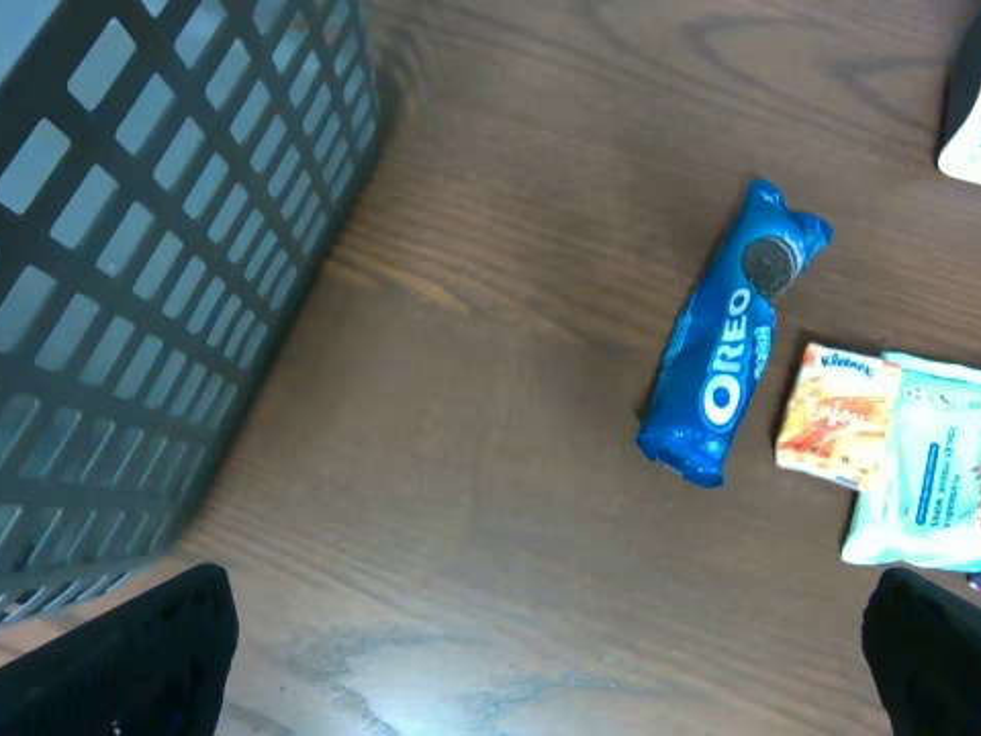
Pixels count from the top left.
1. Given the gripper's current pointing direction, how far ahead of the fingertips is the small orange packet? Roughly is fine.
Around 10 in forward.
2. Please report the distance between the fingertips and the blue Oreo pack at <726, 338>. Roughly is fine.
About 12 in.
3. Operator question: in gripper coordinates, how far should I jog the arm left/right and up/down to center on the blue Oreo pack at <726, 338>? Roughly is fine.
The in-plane displacement from the gripper axis to the blue Oreo pack at <726, 338> amounts to 4 in right and 3 in down.
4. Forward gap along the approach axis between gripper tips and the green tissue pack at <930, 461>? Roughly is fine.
About 9 in, forward only.
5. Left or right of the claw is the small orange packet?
Should be right.
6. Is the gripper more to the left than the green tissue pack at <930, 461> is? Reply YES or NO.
YES.
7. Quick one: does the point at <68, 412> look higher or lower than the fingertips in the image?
The point at <68, 412> is higher in the image.
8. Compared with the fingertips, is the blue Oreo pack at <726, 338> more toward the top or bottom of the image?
The blue Oreo pack at <726, 338> is nearer the top of the image than the fingertips.
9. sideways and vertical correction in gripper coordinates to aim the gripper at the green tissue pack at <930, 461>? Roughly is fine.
The gripper should go 8 in right and 5 in down.
